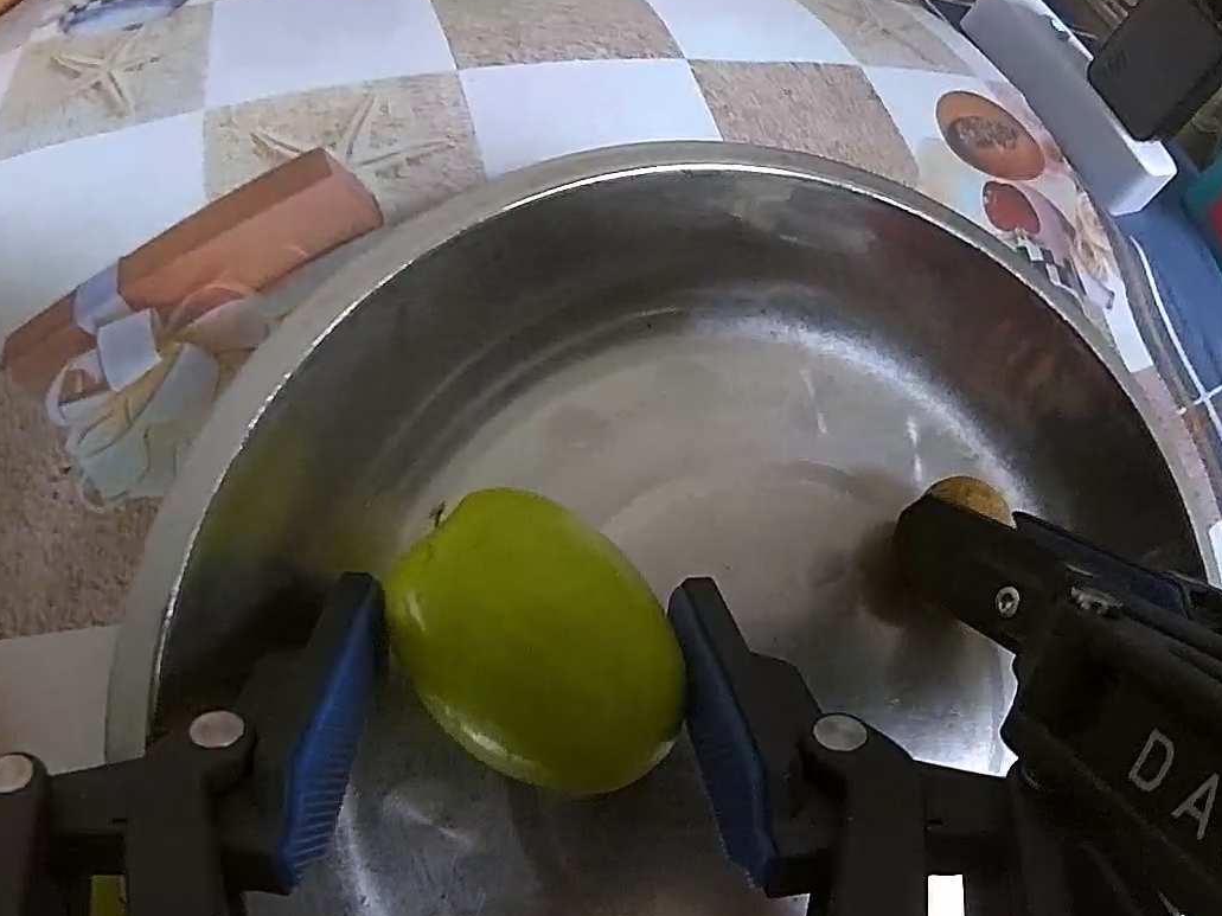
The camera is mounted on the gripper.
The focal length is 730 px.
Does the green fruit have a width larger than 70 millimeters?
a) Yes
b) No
b

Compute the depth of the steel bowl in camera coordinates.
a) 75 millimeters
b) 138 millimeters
b

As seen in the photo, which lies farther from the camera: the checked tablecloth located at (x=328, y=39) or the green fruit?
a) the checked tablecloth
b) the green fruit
a

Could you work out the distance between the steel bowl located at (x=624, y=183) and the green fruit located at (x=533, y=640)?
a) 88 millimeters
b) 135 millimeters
a

